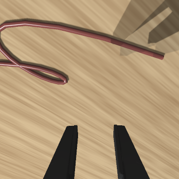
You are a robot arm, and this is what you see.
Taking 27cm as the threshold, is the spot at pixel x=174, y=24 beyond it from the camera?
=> No
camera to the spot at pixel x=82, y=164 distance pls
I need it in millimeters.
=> 316
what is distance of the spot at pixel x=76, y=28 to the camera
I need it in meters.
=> 0.194
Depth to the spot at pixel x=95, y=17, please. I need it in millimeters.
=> 191
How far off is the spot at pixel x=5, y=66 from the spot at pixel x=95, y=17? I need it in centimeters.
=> 11.0
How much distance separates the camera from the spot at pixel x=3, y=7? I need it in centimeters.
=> 18.5
